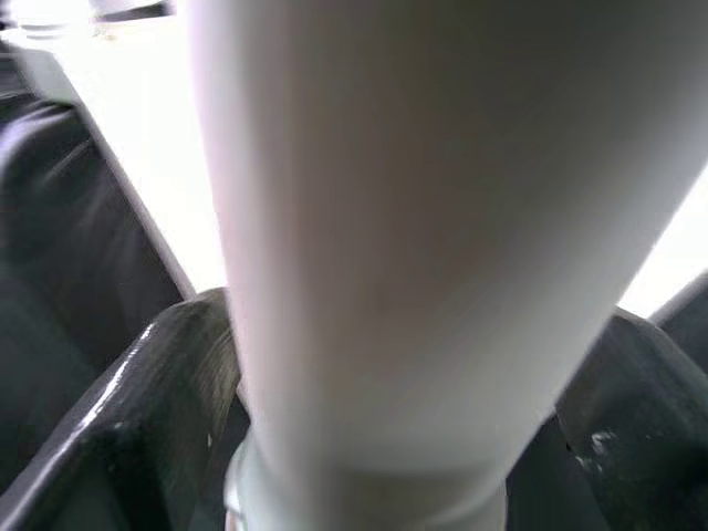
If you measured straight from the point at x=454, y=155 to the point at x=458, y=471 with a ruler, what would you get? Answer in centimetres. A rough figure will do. 5 cm
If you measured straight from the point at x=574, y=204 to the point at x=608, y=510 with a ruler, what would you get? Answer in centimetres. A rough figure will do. 5 cm
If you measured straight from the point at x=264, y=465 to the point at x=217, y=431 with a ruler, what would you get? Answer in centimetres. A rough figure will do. 1 cm
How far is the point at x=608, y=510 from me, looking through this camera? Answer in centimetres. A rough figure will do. 7 cm
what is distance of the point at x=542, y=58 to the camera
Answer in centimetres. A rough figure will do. 5 cm
